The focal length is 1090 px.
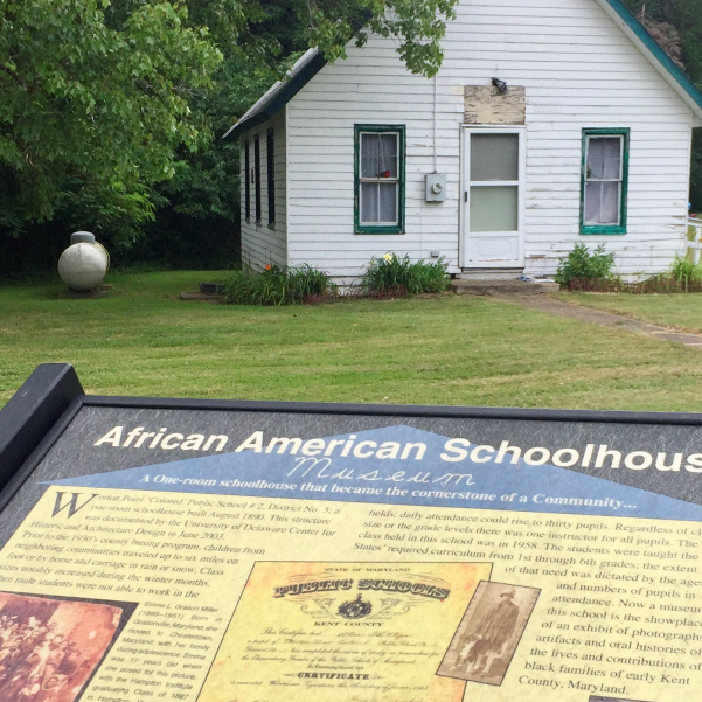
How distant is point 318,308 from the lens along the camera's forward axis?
1507 cm

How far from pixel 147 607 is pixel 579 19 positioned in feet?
52.9

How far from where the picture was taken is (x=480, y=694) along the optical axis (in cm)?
207

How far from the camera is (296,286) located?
53.9 feet

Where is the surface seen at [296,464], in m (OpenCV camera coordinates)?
(-0.13, 0.28, 2.68)

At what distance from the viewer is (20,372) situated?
967 centimetres

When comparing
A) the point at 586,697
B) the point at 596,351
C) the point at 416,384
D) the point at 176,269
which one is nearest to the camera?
the point at 586,697

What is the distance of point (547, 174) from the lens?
56.6ft

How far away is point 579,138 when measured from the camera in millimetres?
17215

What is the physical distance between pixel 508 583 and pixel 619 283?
1570cm

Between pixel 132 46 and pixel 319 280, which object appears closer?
pixel 132 46

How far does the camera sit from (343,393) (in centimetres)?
820

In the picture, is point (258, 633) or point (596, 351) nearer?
point (258, 633)

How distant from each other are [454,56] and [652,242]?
446cm

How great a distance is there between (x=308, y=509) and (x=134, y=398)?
29.3 inches

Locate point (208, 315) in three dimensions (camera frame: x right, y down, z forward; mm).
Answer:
(-1875, -462, 14374)

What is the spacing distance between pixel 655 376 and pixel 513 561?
6887 millimetres

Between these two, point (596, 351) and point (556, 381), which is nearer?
point (556, 381)

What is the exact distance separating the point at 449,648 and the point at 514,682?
0.16 m

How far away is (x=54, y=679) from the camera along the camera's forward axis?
228 cm

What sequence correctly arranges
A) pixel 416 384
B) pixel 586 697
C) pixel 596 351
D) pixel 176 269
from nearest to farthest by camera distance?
pixel 586 697, pixel 416 384, pixel 596 351, pixel 176 269

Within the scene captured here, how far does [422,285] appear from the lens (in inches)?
655

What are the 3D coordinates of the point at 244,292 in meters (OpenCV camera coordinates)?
(-1.62, -0.89, 16.66)
